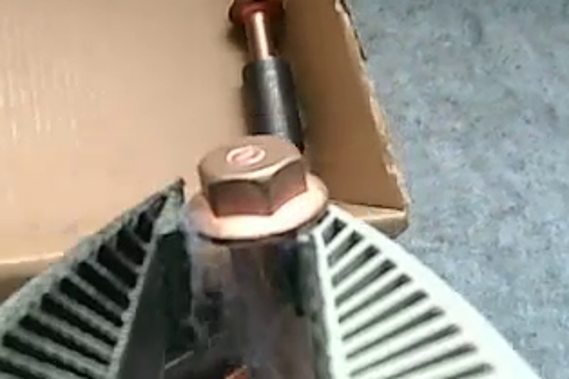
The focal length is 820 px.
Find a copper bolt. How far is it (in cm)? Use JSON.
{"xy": [258, 11], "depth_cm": 29.9}
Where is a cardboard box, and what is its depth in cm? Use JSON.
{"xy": [31, 57], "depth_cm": 28.1}
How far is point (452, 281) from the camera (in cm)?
28.1
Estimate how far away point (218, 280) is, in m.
0.121
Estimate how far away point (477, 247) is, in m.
0.290
